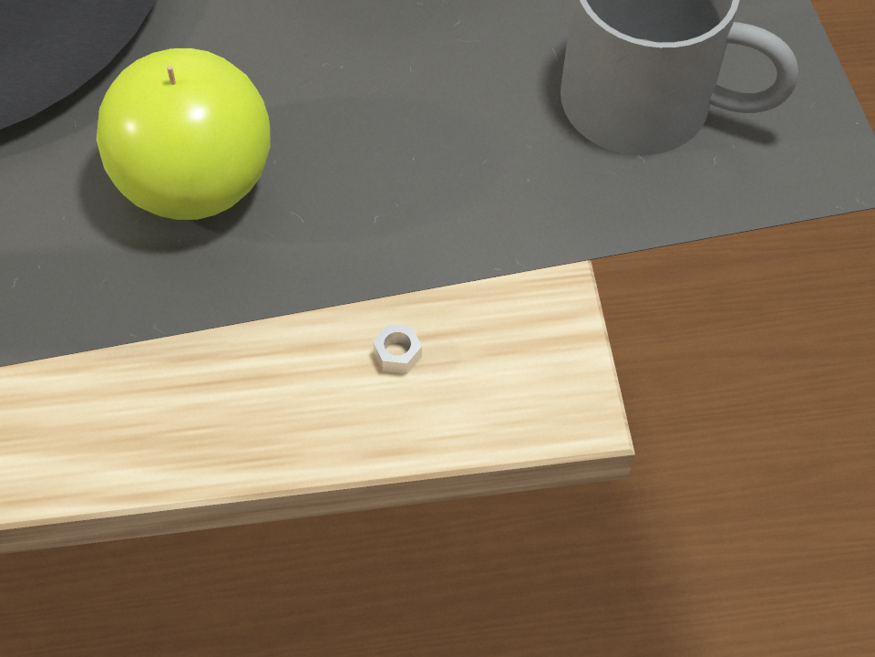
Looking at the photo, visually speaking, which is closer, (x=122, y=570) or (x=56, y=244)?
(x=56, y=244)

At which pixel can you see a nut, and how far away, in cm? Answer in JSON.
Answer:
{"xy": [393, 338], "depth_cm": 65.1}

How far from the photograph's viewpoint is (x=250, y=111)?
0.648 meters

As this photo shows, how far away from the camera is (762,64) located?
2.438 feet

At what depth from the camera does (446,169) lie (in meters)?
0.706

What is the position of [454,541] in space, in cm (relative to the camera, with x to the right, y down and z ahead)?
(1.8, 23.3, 156.3)

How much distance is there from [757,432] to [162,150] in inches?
44.71

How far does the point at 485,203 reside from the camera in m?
0.696

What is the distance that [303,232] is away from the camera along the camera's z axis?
0.685 metres

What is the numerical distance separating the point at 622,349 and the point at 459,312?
1046 millimetres

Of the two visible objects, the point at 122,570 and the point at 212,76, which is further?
the point at 122,570

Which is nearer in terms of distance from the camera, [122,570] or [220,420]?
[220,420]

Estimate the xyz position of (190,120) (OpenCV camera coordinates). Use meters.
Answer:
(-0.109, -0.092, 0.630)

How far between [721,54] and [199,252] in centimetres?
26.4

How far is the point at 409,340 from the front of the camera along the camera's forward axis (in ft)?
2.122

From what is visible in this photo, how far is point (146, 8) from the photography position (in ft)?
2.413

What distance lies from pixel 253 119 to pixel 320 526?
973 mm

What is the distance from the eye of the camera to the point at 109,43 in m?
0.724
